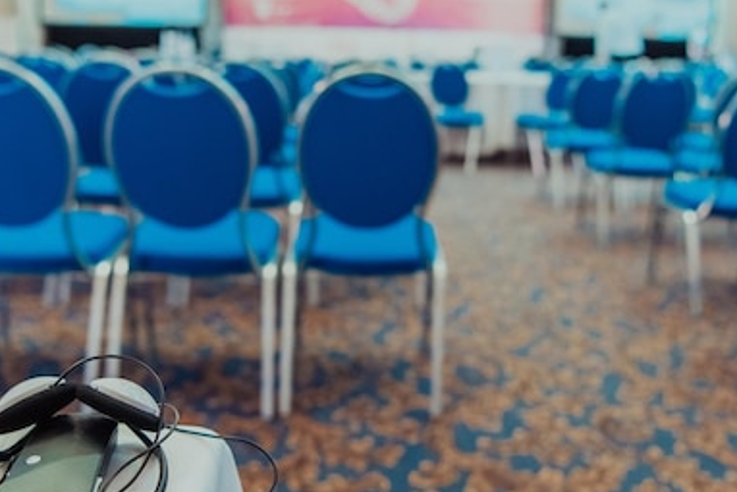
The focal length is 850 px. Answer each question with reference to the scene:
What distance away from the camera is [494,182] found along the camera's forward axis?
23.9ft

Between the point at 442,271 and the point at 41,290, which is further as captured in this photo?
the point at 41,290

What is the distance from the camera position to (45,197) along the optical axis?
242cm

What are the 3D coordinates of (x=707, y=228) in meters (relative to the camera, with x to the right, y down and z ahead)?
(2.23, -0.11, 5.62)

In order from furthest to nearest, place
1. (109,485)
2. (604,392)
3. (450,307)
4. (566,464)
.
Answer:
(450,307), (604,392), (566,464), (109,485)

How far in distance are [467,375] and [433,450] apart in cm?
59

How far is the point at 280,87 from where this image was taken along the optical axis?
12.5ft

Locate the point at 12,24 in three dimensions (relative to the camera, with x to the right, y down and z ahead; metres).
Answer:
(-5.26, -3.28, 12.58)

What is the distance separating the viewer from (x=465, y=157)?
26.8 feet

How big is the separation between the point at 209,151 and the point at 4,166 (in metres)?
0.57

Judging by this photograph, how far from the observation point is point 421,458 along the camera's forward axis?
7.73 feet

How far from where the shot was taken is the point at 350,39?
42.7 ft

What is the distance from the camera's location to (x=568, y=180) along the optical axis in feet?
24.4

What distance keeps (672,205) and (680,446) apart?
5.09 ft

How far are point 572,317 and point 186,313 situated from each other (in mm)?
1620

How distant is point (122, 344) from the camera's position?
126 inches

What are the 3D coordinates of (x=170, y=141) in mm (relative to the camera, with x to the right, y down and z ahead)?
(-546, -288, 2354)

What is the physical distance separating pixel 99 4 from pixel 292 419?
460 inches

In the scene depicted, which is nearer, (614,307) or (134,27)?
(614,307)

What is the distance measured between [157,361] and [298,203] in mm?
905

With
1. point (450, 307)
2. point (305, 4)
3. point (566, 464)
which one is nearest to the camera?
point (566, 464)

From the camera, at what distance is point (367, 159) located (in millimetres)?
2416
